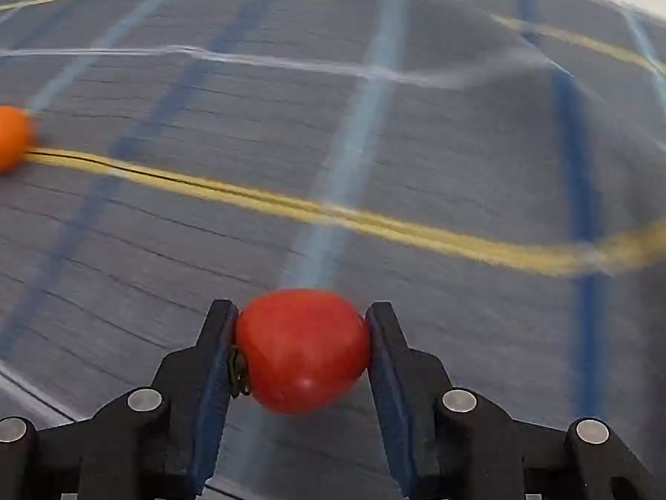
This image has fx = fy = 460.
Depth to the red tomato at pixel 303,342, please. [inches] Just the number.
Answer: 3.8
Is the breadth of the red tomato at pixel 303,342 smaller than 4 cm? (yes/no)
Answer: yes
